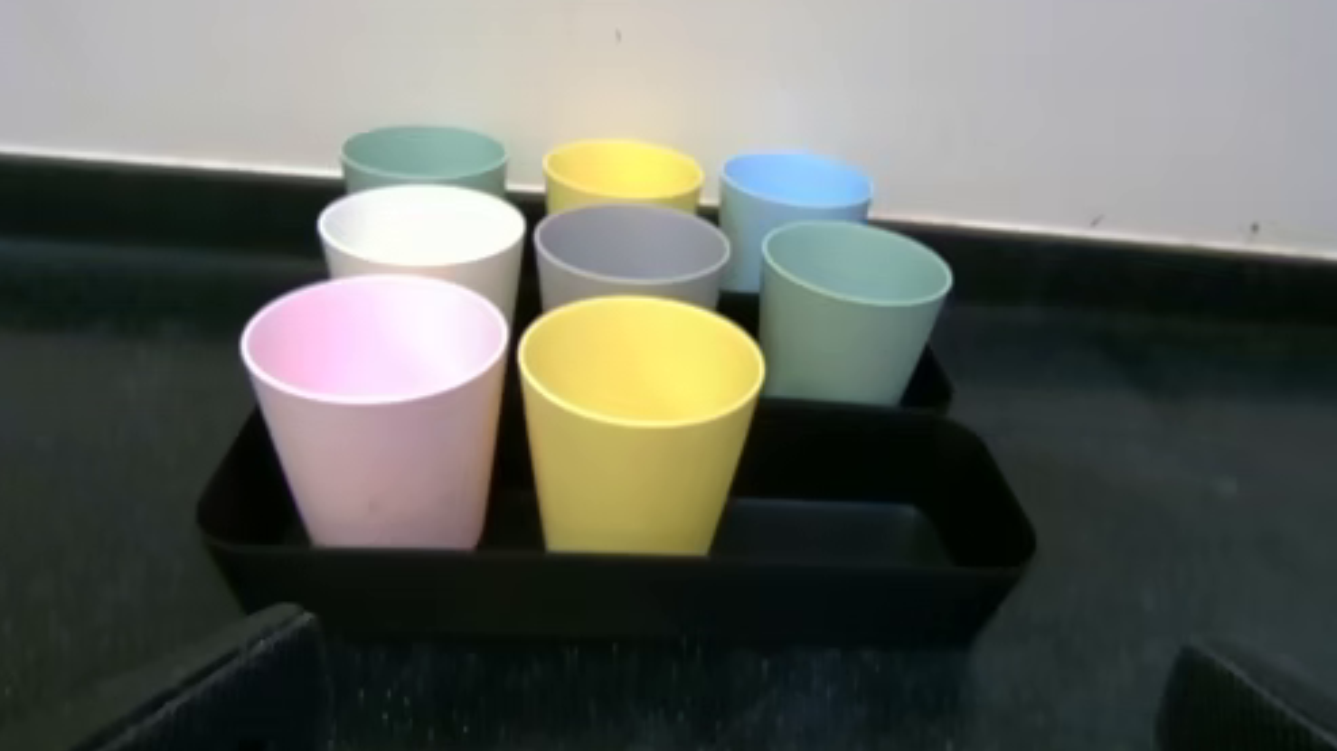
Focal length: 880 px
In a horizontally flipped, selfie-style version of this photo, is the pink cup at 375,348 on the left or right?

right

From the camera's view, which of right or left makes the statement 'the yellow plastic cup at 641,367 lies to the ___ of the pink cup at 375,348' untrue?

left

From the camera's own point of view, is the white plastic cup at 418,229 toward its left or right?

left

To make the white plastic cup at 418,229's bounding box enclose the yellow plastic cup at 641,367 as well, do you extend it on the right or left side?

right

